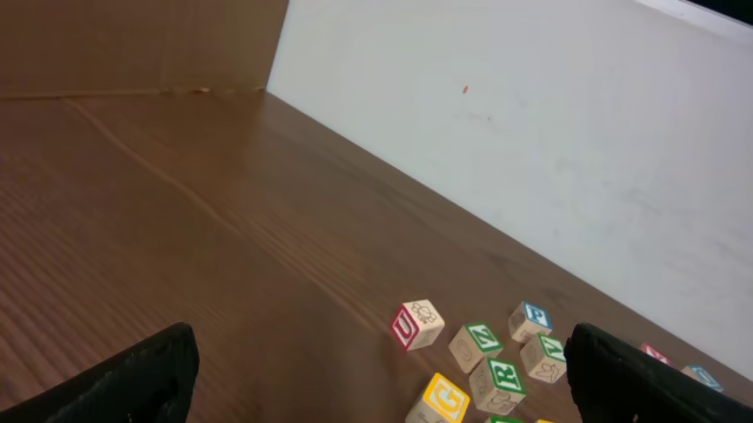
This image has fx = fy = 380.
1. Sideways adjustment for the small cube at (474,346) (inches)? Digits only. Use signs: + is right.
3
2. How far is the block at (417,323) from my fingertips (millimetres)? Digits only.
232
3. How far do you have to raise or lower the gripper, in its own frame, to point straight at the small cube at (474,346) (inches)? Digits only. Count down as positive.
7
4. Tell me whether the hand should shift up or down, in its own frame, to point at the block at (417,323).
down
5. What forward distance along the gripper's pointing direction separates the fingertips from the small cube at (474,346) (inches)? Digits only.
7
